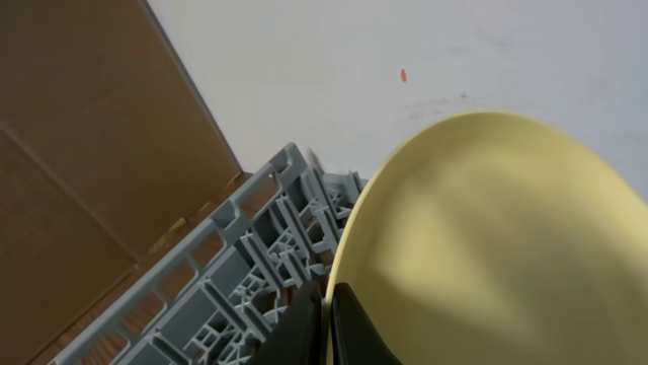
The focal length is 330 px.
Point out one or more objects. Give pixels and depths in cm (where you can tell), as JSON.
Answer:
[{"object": "yellow plate", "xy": [486, 254]}, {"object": "pale wall", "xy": [425, 61], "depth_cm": 28.2}]

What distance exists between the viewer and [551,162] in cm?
14.2

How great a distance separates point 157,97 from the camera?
46.1 centimetres

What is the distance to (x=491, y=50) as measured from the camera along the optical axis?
0.811 ft

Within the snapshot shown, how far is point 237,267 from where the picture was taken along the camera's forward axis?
1.164 ft

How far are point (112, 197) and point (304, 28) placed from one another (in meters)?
0.337

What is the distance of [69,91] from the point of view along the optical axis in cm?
38.4

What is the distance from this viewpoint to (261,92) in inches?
16.95

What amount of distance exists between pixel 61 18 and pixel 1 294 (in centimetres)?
31.9

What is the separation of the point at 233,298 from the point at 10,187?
0.911 feet

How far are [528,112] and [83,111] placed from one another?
47.9cm

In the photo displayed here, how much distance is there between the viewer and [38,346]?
0.405 m

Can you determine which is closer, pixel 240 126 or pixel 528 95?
pixel 528 95

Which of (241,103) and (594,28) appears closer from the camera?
(594,28)

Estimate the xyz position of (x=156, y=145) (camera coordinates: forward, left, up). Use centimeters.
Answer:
(47.2, 24.5, 5.3)

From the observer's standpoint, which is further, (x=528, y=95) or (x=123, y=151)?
(x=123, y=151)

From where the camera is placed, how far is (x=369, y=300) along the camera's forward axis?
11.3 cm

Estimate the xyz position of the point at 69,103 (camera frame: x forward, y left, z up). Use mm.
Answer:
(386, 306, 93)
